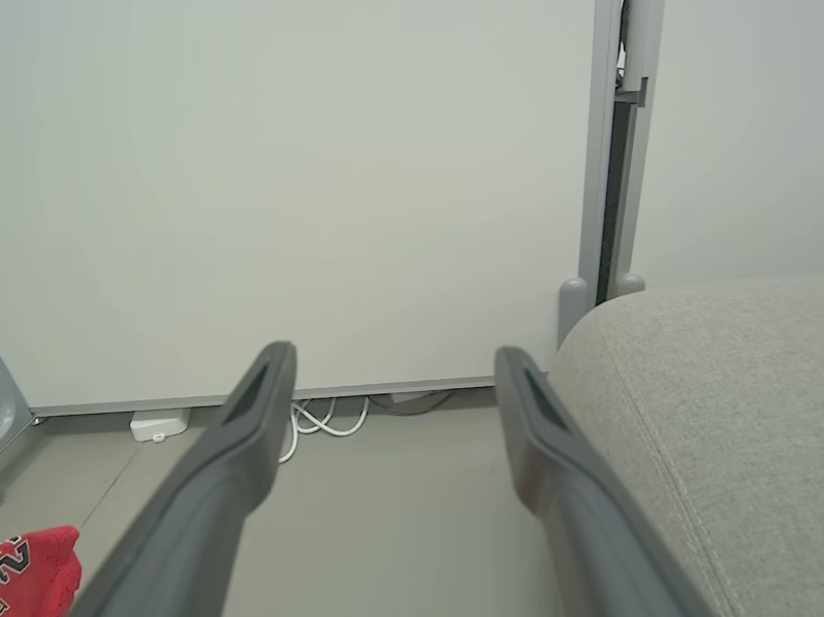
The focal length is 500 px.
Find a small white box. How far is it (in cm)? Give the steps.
Location: (157, 423)
Opposite edges: (130, 427), (187, 424)
Apparent size = √((187 - 130)² + (427 - 424)²) = 57 px
Real size ≈ 9.7 cm
Distance from the camera = focal length × real size / apparent size = 500 × 9.7 / 57 = 85.1 cm
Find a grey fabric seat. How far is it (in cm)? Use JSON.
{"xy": [818, 416], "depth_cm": 26.9}
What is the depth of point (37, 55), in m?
0.596
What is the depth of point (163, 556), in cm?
6.2
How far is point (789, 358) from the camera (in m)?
0.316
